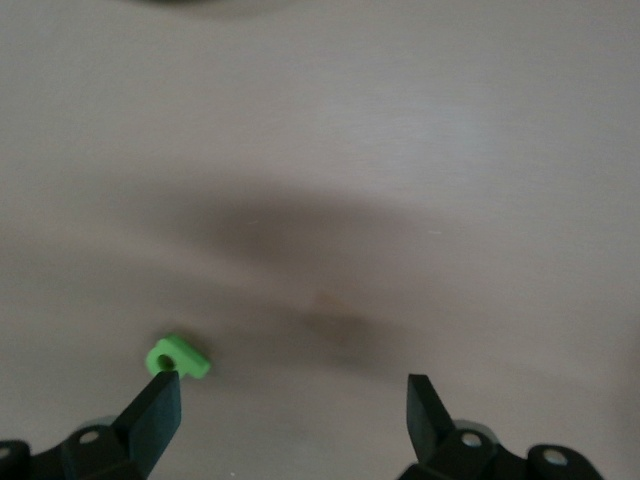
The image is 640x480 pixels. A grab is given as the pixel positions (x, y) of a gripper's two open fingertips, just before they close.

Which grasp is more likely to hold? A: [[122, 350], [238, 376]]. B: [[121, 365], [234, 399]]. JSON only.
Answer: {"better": "A", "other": "slips"}

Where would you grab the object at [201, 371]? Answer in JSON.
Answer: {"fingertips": [[173, 303], [173, 397]]}

